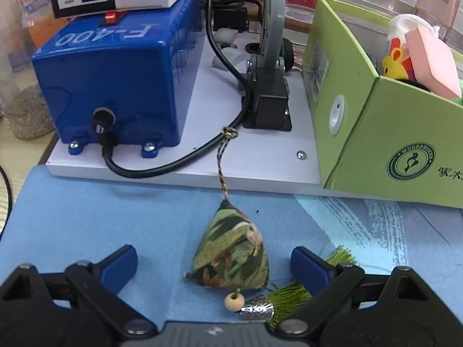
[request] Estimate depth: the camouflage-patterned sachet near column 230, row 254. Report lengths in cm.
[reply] 11.9 centimetres.
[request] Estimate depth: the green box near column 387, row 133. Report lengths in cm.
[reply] 11.8 centimetres.
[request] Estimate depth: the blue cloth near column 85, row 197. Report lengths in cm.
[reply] 17.3 centimetres.
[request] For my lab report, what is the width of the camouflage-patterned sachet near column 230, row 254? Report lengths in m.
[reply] 0.038 metres.
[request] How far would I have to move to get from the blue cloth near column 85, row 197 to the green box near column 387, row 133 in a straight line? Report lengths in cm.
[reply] 19.6 centimetres.
